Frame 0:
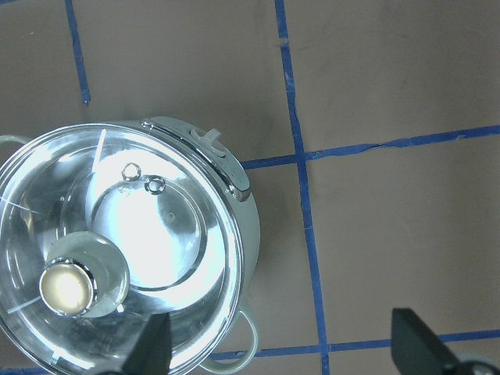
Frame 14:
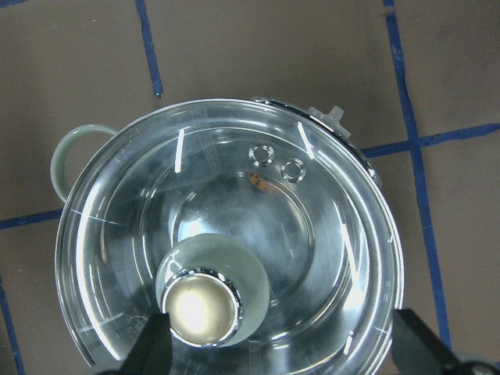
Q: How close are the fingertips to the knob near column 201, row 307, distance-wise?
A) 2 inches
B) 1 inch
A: A
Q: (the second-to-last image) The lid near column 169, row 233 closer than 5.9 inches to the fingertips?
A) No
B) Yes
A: A
